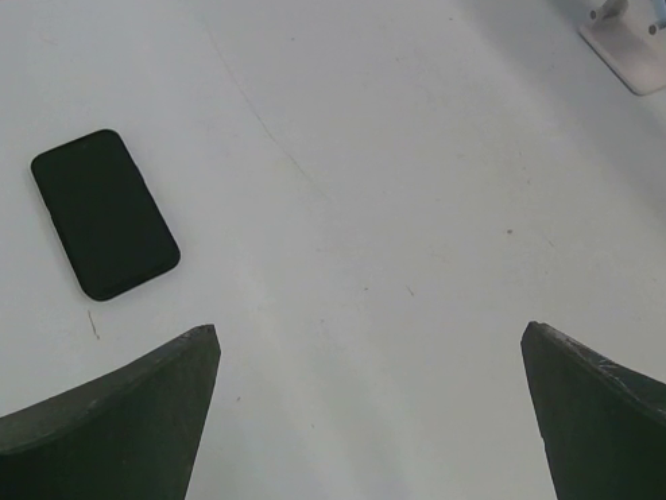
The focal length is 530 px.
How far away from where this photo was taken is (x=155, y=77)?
519 mm

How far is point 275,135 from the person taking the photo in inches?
19.14

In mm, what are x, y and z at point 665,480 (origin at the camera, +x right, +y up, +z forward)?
(51, -35, 75)

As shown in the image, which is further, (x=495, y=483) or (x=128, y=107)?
(x=128, y=107)

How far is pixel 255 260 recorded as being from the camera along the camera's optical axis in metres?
0.42

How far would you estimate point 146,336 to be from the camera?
15.56 inches

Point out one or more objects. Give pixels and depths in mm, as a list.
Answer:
- phone stand [631, 64]: 531 mm

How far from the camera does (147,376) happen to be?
11.1cm

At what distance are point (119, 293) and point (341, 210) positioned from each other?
0.18m

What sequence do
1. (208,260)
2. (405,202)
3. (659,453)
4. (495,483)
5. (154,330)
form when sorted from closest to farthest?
(659,453) → (495,483) → (154,330) → (208,260) → (405,202)

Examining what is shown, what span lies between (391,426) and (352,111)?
290mm

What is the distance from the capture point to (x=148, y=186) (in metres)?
0.46

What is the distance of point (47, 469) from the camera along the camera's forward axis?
0.08m

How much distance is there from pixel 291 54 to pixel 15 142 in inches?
10.25

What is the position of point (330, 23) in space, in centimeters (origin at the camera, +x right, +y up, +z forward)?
(-0.1, 23.5, 55.8)

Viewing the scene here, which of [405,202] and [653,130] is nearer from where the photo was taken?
[405,202]

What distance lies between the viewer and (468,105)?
1.661 feet

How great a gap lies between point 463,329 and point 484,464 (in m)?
0.10
